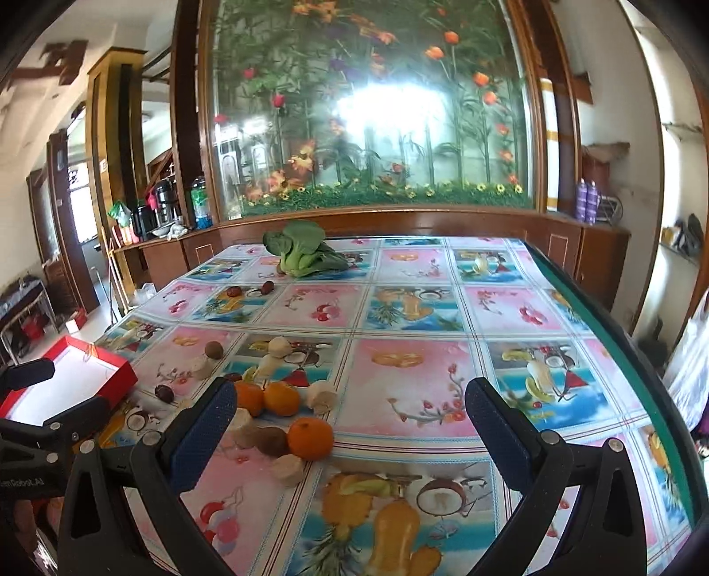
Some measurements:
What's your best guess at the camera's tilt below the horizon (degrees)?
25
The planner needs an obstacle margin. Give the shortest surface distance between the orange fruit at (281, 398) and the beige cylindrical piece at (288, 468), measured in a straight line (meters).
0.043
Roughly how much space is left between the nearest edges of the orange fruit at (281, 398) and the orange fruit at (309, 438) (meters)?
0.030
